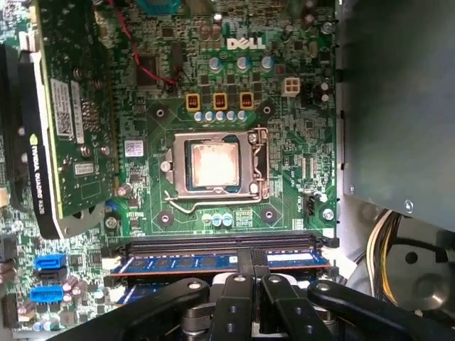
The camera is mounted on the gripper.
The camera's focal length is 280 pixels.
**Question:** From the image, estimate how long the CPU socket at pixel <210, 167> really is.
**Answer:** approx. 2.9 in

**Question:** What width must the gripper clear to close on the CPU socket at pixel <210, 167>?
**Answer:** approx. 2.0 in

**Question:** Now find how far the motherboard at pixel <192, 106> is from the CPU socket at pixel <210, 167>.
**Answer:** approx. 1.7 in

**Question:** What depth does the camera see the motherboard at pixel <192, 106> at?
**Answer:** approx. 7.6 in

